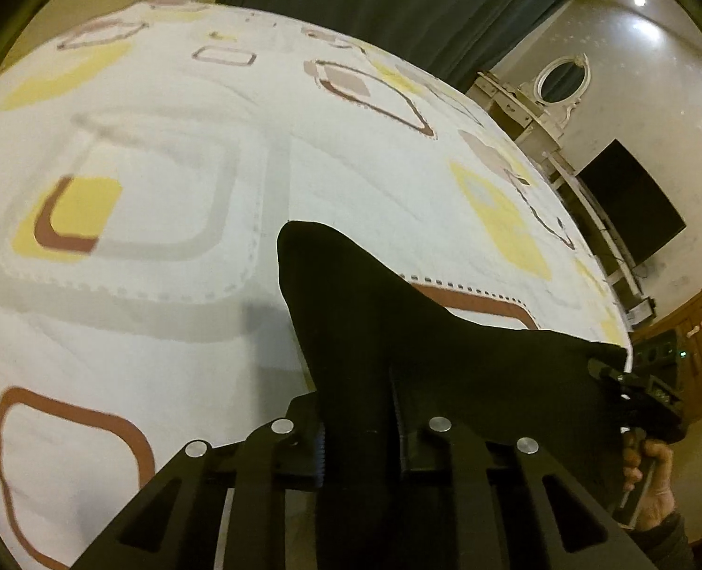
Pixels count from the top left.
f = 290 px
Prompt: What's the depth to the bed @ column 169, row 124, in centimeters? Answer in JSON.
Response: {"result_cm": 19.6}

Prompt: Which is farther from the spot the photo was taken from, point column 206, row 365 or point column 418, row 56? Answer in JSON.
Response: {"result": "point column 418, row 56"}

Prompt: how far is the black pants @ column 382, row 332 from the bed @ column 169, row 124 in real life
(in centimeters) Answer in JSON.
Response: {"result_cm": 26.0}

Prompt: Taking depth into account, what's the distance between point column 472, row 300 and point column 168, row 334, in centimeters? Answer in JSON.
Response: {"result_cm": 23.4}

